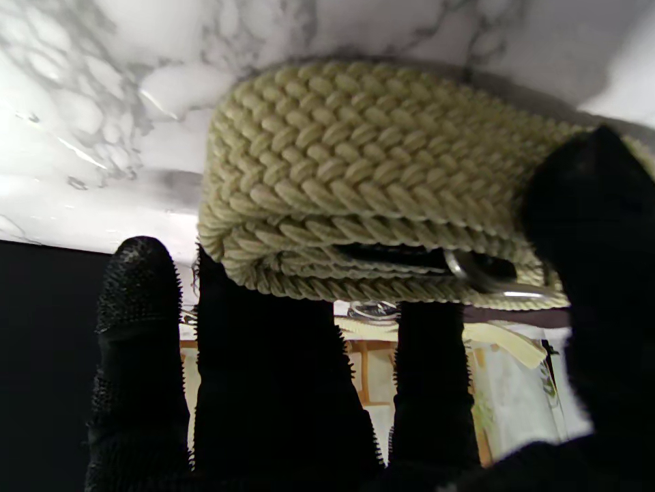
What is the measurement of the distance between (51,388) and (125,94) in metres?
0.13

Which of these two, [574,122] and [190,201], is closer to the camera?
[574,122]

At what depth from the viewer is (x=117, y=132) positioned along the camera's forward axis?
0.09 meters

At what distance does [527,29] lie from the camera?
0.231 ft

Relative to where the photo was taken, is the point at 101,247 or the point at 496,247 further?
the point at 101,247

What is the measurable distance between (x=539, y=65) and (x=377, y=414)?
0.81 meters

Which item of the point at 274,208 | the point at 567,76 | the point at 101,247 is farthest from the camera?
the point at 101,247

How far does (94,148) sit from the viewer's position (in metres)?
0.10

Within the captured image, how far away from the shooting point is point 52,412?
5.66 inches

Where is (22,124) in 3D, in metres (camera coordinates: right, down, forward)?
(-0.072, -0.028, 0.087)

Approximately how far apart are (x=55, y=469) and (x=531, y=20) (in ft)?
0.66

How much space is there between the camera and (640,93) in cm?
8.8

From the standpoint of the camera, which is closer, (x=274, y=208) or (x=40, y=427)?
(x=274, y=208)

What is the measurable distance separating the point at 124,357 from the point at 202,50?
0.238 ft

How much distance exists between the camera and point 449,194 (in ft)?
0.20

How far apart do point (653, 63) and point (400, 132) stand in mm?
66

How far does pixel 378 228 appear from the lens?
0.06 metres

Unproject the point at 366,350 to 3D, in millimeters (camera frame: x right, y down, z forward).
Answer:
(88, 235, 836)

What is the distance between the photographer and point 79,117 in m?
0.09

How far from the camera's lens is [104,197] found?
0.399 feet

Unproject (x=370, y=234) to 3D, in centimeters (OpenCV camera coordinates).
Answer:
(0.7, -0.2, 6.3)

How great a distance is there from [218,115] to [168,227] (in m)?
0.08

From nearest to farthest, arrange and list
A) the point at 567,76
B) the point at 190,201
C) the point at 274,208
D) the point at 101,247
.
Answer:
the point at 274,208 < the point at 567,76 < the point at 190,201 < the point at 101,247
